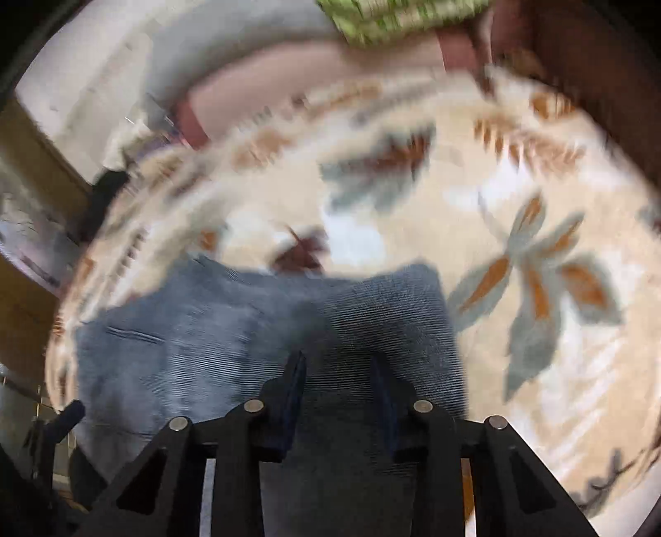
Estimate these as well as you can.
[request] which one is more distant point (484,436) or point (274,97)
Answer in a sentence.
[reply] Of point (484,436) and point (274,97), the camera is farther from point (274,97).
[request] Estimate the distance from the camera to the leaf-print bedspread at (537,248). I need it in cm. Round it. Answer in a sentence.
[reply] From the lens, the leaf-print bedspread at (537,248) is about 14 centimeters away.
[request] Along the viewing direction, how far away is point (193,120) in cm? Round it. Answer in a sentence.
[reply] Looking through the camera, point (193,120) is about 49 centimeters away.
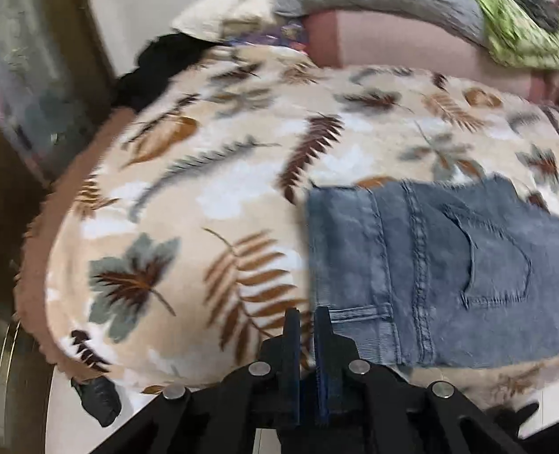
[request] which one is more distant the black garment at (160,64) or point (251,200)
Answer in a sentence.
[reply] Of the black garment at (160,64) and point (251,200), the camera is farther from the black garment at (160,64).
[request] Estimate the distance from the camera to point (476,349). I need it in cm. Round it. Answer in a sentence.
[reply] From the lens, point (476,349) is about 18 centimeters away.
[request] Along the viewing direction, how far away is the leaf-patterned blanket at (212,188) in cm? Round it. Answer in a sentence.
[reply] Looking through the camera, the leaf-patterned blanket at (212,188) is about 36 centimeters away.
